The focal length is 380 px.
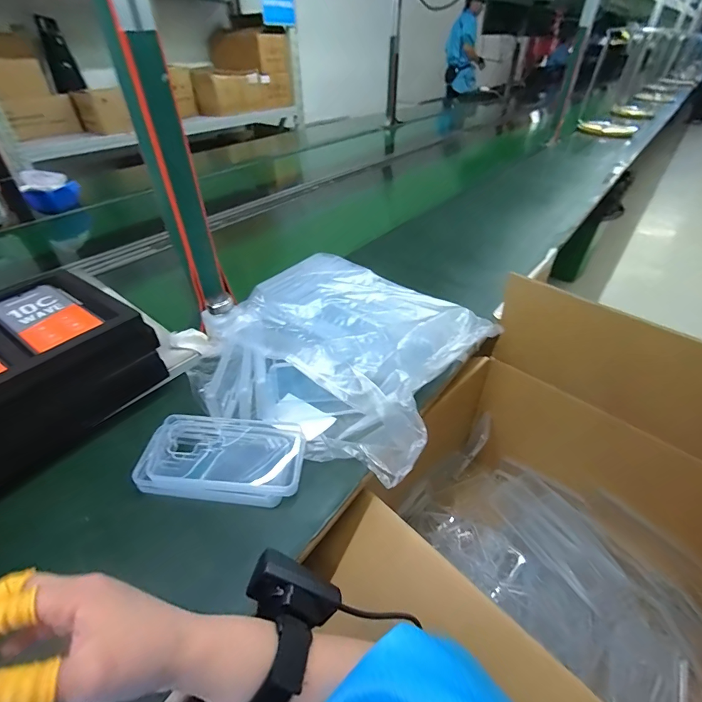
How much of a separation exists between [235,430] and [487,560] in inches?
20.12

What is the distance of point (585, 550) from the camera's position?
0.635m

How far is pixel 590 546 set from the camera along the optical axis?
636mm

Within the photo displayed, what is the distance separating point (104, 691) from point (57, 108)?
8.494 feet

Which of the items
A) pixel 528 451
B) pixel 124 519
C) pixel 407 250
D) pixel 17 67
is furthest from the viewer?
pixel 17 67

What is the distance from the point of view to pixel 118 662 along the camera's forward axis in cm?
19.4

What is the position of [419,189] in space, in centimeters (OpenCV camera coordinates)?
(24.3, -57.0, 133.1)

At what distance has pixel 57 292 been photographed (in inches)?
20.98

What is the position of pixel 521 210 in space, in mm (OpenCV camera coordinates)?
(597, -494, 1322)

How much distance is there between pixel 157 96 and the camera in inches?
17.77

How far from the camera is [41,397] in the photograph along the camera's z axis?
0.422 metres

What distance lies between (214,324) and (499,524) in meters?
0.649

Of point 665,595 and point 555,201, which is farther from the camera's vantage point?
point 555,201

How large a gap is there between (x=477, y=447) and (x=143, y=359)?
60.7 centimetres

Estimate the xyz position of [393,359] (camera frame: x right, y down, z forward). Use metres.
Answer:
(0.054, 0.011, 0.477)

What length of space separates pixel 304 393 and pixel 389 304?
19.8 cm

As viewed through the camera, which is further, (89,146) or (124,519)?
(89,146)

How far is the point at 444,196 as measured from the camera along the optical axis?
4.285 ft

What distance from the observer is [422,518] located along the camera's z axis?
0.745m

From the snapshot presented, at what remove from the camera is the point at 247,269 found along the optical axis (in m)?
1.223

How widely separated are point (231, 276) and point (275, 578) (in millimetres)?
1059

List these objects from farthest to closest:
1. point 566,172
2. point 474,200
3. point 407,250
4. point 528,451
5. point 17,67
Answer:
point 17,67 > point 566,172 > point 474,200 > point 407,250 > point 528,451

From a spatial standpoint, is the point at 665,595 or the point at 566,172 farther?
the point at 566,172
